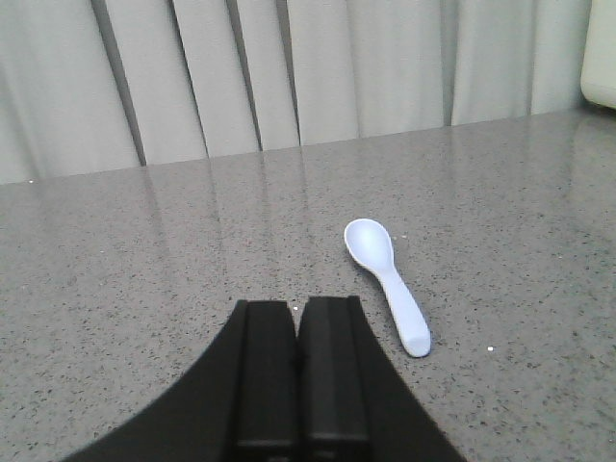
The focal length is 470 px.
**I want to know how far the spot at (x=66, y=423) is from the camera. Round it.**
About 26 centimetres.

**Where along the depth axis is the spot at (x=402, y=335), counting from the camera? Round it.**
About 28 centimetres.

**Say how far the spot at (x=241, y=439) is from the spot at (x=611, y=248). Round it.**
About 38 centimetres.

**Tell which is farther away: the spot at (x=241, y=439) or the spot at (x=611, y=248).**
The spot at (x=611, y=248).

